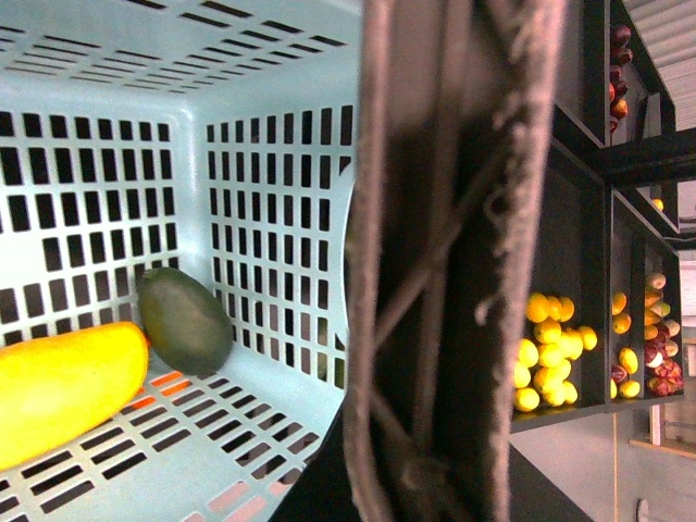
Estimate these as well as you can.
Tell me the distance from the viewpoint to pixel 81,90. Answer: 19.0 centimetres
